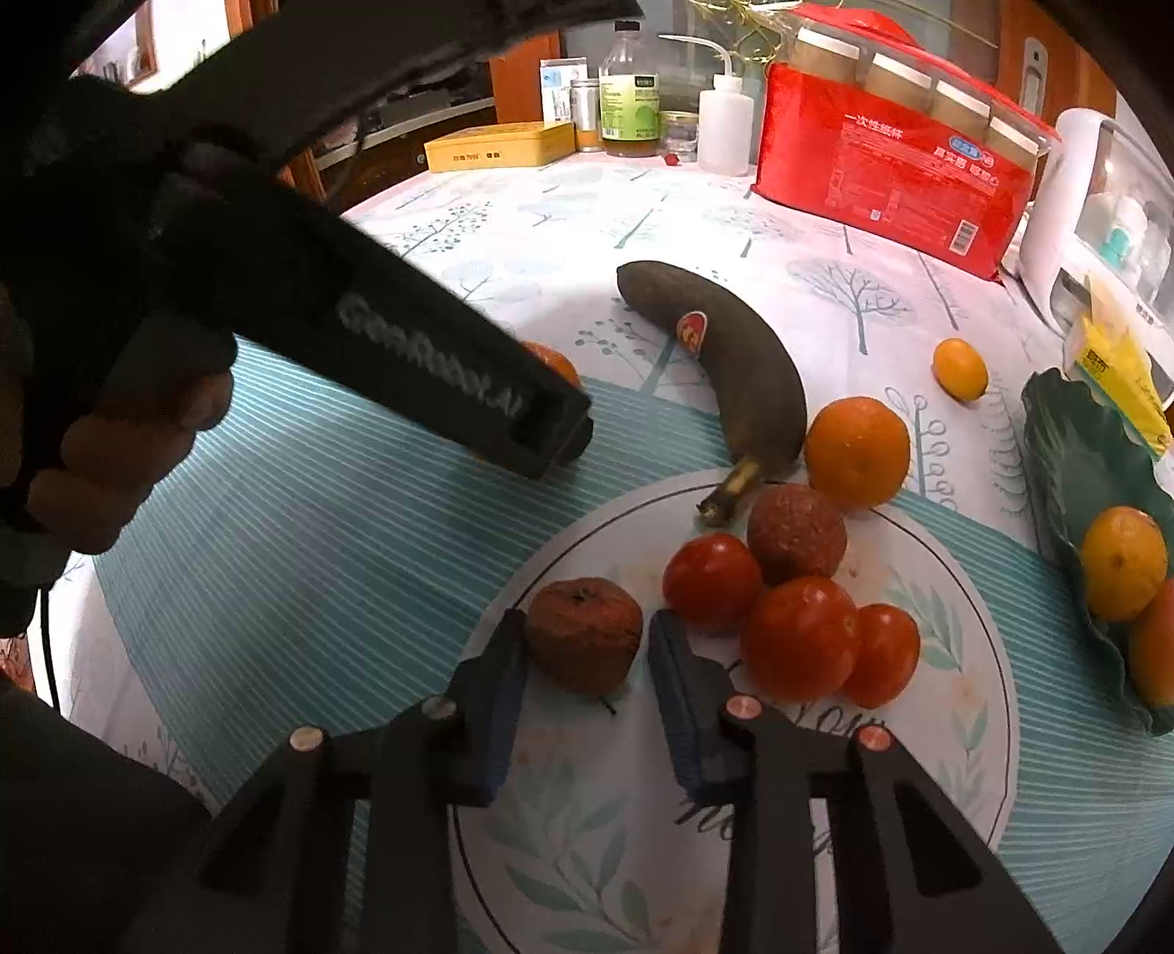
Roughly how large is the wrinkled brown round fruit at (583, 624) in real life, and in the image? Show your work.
True span: about 3.1 cm
Endpoints: (560, 688), (602, 577)
Apparent span = sqrt((602 - 560)^2 + (688 - 577)^2) = 119 px
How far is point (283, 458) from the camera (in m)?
0.177
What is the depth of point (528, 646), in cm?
11.0
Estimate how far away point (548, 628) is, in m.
0.105
